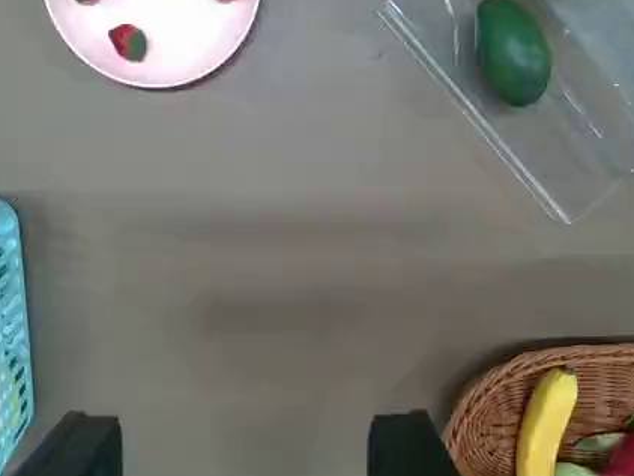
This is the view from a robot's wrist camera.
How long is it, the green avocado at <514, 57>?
around 3.8 in
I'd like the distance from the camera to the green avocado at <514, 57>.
around 19.1 in
